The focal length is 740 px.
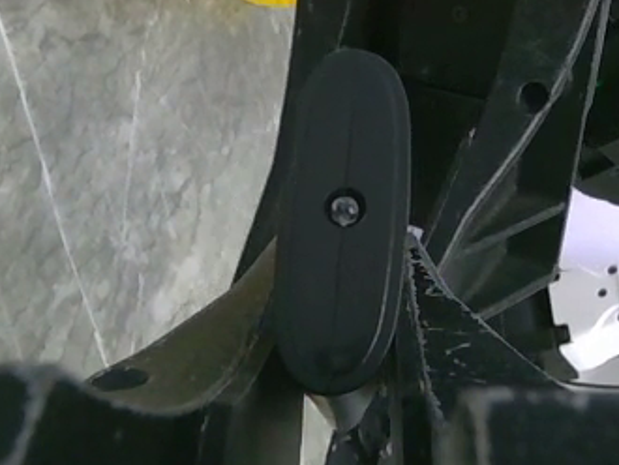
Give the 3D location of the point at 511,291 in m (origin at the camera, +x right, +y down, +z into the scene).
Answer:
(0.059, 0.017, 0.212)

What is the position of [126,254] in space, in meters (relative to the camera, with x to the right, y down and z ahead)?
(-0.083, 0.009, 0.348)

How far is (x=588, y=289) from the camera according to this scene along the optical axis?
1.672 feet

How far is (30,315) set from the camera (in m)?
0.292

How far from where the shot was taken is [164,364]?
0.083m

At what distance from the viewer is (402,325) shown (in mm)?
95

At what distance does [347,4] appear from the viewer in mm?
203

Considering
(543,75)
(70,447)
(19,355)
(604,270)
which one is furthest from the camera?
(604,270)

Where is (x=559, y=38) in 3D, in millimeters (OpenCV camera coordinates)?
(63, -49, 175)

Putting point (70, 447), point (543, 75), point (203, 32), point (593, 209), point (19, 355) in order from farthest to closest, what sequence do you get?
point (593, 209) > point (203, 32) > point (19, 355) > point (543, 75) > point (70, 447)

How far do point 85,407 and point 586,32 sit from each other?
0.167 meters

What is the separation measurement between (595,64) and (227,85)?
1.004ft

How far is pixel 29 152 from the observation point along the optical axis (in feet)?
1.005

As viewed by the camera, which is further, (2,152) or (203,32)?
(203,32)

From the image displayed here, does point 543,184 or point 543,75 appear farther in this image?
point 543,184

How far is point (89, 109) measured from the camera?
1.127 ft

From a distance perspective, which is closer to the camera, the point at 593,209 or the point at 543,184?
the point at 543,184

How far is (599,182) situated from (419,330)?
0.801ft

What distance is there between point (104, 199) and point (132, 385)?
278 millimetres

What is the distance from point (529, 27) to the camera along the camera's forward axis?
0.585ft

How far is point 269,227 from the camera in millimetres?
196

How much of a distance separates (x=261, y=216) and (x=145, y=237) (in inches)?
6.86

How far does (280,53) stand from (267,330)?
0.476 meters
